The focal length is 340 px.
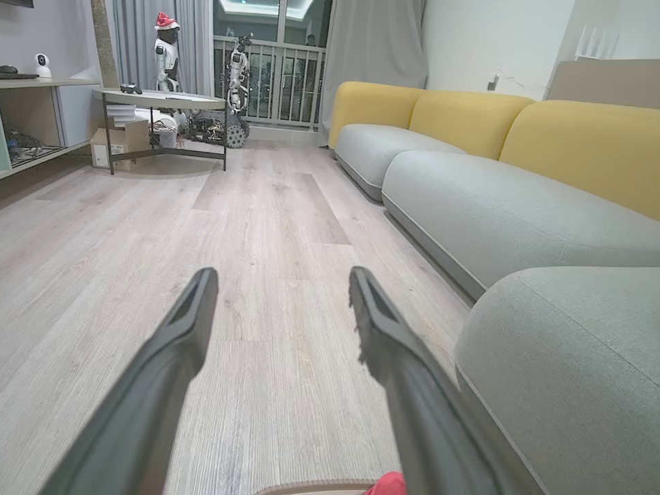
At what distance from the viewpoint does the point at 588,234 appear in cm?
88.8

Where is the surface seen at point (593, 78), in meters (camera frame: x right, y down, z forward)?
(1.340, -0.863, 1.768)

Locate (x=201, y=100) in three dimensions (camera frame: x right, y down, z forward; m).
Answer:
(-0.842, -0.968, 2.085)

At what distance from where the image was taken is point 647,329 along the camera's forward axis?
1.589 feet

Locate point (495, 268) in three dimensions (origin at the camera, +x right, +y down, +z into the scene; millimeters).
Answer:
(470, 59, 1017)

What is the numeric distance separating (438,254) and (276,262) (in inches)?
24.05

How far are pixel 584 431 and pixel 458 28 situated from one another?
3389mm

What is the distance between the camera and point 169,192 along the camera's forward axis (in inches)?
69.29

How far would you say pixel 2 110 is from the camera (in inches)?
59.43

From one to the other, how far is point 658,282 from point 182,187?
1951mm

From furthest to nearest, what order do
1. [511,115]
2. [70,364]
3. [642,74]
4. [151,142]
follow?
[151,142]
[511,115]
[642,74]
[70,364]

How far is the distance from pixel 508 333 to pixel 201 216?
1.318 meters

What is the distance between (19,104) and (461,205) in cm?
217.2

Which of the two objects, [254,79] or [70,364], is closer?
[70,364]

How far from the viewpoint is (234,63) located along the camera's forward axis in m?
2.975

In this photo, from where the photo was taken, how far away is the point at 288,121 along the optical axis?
3936 mm

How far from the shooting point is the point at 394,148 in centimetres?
190.9

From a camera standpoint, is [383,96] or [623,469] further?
[383,96]

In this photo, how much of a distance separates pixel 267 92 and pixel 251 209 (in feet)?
8.716

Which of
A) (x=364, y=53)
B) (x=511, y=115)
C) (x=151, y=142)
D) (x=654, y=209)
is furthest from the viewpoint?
(x=364, y=53)

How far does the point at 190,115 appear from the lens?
3205mm

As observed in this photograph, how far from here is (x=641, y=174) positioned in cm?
122.3

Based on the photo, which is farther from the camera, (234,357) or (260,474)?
(234,357)
